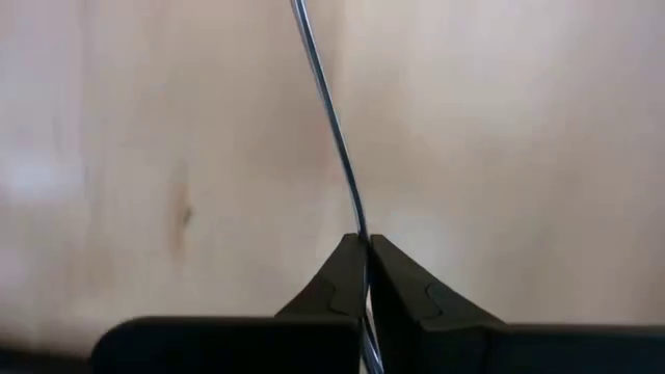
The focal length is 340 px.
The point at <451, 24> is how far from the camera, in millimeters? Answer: 118 mm
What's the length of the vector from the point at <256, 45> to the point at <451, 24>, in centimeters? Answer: 7.2 cm
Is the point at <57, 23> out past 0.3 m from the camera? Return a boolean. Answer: False
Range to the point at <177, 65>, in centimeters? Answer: 13.1 cm
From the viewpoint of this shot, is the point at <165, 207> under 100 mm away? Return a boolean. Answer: False
